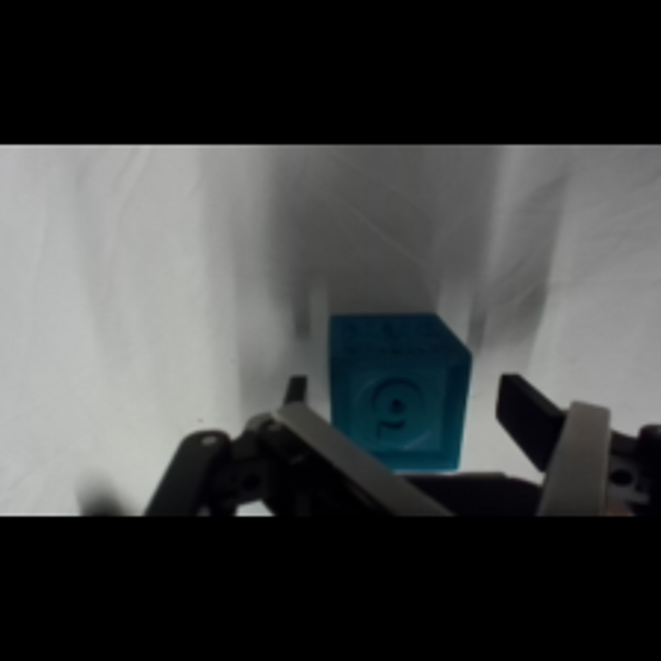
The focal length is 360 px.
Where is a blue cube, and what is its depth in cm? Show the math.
Location: (399, 385)
Edge pixels: (331, 393), (467, 393)
Span in pixels = 467 − 331 = 136 px
True span ≈ 5.5 cm
Depth = focal length × true span ÷ span in pixels = 360 × 5.5 ÷ 136 = 14.6 cm
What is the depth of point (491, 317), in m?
0.182
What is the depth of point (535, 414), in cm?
12.2
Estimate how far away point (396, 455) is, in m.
0.155
